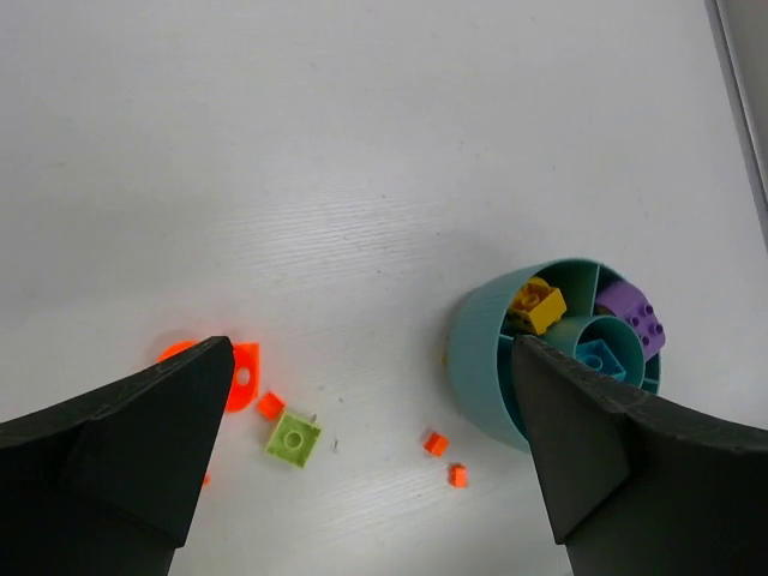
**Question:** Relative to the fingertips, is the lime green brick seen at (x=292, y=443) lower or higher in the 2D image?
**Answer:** Lower

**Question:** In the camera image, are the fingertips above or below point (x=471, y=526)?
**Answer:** Above

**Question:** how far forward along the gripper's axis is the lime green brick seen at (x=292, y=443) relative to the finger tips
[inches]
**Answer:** 1.9 in

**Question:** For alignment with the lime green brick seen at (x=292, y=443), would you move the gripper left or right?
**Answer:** Left

